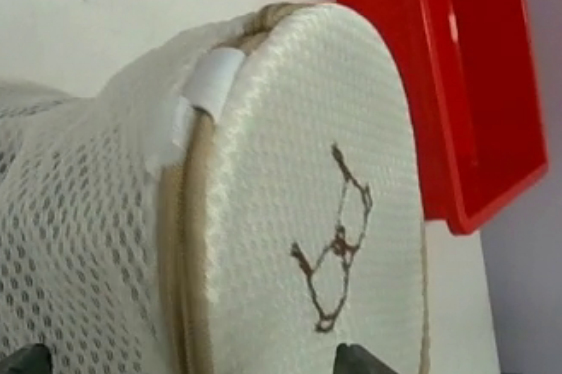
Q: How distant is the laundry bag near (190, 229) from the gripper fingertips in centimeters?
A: 2.7cm
